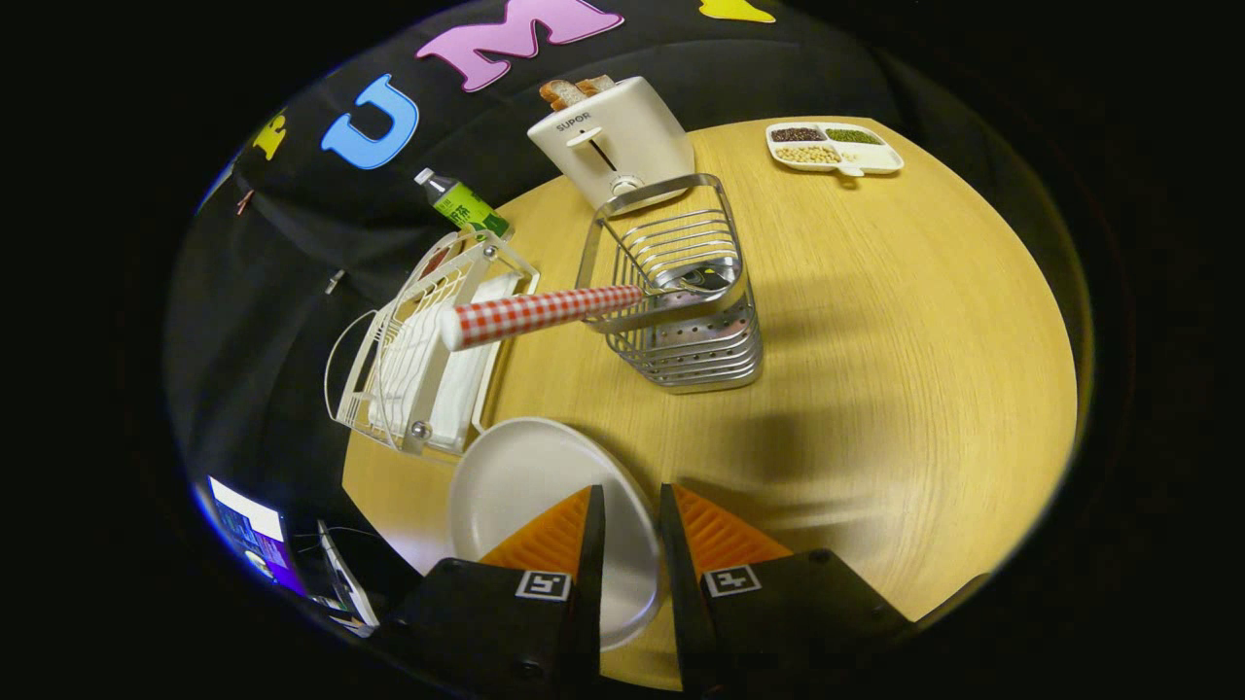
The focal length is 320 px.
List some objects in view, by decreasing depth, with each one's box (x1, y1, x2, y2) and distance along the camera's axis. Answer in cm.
1. white wire basket: [324, 230, 540, 455], 40.8 cm
2. green bottle: [414, 168, 511, 238], 36.7 cm
3. white toaster: [527, 77, 694, 211], 22.4 cm
4. white plate: [448, 417, 659, 651], 22.2 cm
5. bread slice: [480, 486, 591, 580], 9.4 cm
6. bread slice: [672, 484, 793, 580], 9.2 cm
7. red checkered handle utensil: [438, 285, 645, 351], 9.2 cm

